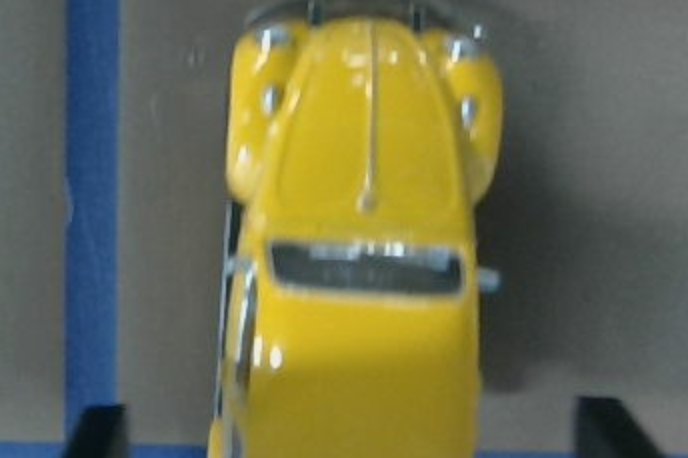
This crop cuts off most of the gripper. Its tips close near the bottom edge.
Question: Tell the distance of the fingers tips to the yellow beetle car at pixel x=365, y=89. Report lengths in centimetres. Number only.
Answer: 6.2

